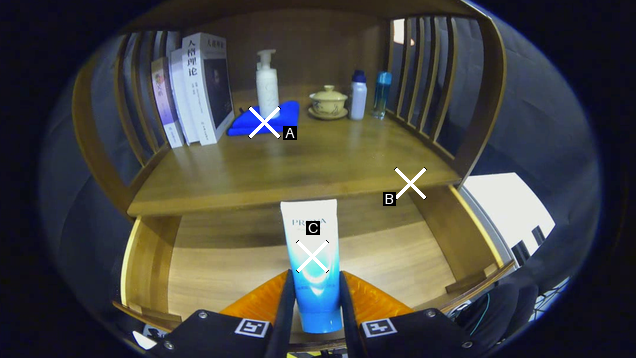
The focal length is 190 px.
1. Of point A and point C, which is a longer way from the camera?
Comparing point C and point A, the more distant object is point A.
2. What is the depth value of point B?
Point B appears at a camera distance of 24.4 cm.
